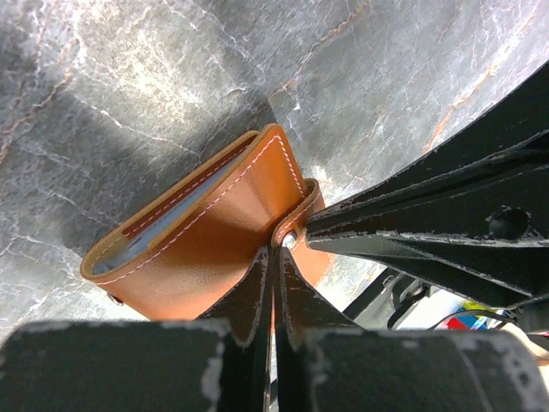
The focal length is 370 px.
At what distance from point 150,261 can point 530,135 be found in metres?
0.107

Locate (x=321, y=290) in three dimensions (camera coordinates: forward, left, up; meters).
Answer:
(0.242, -0.030, -0.055)

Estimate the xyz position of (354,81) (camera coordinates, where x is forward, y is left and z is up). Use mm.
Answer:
(153, -33, 52)

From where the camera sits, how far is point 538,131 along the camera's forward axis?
0.087 metres

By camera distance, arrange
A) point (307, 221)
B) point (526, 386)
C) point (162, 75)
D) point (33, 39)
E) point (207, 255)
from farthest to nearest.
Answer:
point (307, 221) > point (207, 255) > point (162, 75) > point (33, 39) > point (526, 386)

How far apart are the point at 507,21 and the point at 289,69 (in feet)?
0.528

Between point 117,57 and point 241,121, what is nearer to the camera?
point 117,57

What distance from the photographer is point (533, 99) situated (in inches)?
3.56

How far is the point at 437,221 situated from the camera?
0.346ft

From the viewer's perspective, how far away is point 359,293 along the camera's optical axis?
28.9 centimetres

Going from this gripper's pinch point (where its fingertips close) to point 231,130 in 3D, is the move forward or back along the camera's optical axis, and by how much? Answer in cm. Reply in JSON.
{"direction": "back", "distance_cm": 2.2}

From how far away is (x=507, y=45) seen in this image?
225 millimetres

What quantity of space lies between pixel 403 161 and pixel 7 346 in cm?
21.5

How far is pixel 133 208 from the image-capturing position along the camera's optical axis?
120mm

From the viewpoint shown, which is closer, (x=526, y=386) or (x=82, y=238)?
(x=526, y=386)

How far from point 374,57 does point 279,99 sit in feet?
0.165

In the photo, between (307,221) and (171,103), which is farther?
(307,221)

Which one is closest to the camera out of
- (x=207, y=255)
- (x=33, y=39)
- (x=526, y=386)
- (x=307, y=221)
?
(x=526, y=386)

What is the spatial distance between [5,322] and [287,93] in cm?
11.7

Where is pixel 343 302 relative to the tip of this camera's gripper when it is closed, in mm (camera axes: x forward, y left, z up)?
(130, -52, -54)

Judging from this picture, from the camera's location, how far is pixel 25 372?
0.101 ft

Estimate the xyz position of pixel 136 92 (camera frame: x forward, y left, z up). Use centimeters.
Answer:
(10.1, 3.7, 3.1)

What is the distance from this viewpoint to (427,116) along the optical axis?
207mm

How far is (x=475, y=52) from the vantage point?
0.669 feet

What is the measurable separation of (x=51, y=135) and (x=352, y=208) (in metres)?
0.095

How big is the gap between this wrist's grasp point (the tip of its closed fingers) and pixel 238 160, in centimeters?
4.6

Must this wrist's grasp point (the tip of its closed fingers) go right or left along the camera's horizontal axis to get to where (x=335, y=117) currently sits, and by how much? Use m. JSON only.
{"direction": "right", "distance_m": 0.026}
